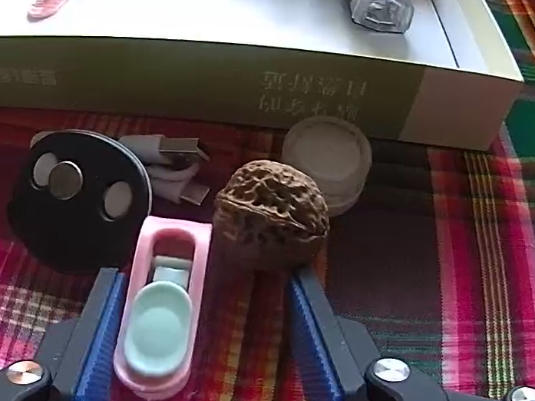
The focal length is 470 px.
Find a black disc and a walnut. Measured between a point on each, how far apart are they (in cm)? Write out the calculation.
Black disc: at (79, 203), depth ~ 12.9 cm
Walnut: at (271, 214), depth ~ 11.2 cm
Offset in the image plane ~ 5.1 cm
Depth offset = 12.9 - 11.2 = 1.7 cm
Straight-line distance = sqrt(offset in the image plane**2 + depth offset**2) = sqrt(5.1**2 + 1.7**2) = 5.4 cm
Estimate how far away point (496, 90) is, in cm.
13.1
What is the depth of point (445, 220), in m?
0.14
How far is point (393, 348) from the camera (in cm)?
11.4
